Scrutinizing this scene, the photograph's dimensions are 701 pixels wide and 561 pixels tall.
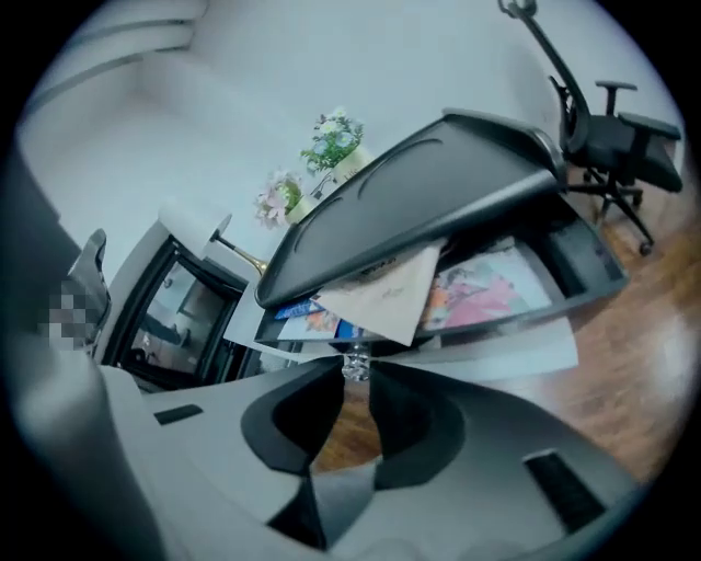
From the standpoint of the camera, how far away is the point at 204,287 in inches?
50.07

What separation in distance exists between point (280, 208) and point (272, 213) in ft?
0.093

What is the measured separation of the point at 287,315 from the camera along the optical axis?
0.134m

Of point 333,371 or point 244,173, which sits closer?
point 333,371

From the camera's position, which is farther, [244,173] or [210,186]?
[244,173]

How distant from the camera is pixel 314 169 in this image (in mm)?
381

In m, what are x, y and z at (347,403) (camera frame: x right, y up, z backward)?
(-0.030, -0.738, -0.826)

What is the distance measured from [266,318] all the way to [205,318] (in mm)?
1750

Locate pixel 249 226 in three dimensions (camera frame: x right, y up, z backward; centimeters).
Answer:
(-62.7, 31.2, -87.7)

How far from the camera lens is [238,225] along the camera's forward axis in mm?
829

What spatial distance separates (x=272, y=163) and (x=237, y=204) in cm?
32.9

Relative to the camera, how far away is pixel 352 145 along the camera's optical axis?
31.0 cm

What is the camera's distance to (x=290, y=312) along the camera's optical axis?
0.132m

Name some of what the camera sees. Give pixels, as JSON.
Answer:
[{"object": "small shiny knob", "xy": [354, 362]}]

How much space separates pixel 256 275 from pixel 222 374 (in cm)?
98.5

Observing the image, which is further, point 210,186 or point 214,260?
point 214,260

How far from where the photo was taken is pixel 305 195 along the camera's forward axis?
17.87 inches

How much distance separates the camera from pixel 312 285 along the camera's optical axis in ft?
0.345
